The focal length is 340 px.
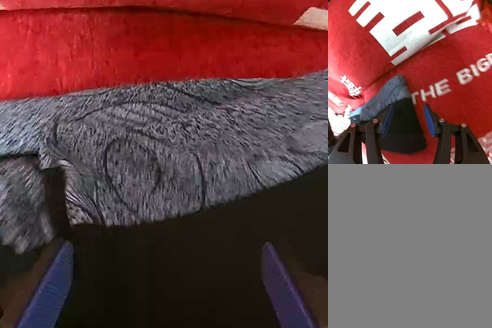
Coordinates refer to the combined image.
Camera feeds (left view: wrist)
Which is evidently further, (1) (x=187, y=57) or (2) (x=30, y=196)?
(1) (x=187, y=57)

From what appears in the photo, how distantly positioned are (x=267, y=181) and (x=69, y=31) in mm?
158

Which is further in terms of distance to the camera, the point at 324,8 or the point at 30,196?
the point at 324,8

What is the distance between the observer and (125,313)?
15.6cm

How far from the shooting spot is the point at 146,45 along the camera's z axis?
21.6 cm

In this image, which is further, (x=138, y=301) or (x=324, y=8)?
(x=324, y=8)

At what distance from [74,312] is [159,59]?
16.0cm

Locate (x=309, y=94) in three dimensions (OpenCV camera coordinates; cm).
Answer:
(10.3, -4.9, 22.1)

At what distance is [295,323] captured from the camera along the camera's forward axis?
0.08 meters

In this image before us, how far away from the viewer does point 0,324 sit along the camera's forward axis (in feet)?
0.22

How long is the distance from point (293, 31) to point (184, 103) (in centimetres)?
13.0

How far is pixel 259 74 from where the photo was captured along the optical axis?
0.23 meters

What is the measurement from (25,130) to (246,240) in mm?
136

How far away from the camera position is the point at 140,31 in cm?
21.7

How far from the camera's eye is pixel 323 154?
0.676ft

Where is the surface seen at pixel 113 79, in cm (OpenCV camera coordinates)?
(-3.2, -5.3, 20.5)

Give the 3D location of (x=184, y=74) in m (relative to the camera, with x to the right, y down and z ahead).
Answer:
(0.014, -0.059, 0.217)

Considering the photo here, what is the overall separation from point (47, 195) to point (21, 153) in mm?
28

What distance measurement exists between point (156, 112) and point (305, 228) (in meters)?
0.11

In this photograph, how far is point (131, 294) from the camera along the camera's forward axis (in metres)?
0.16

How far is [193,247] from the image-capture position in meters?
0.17
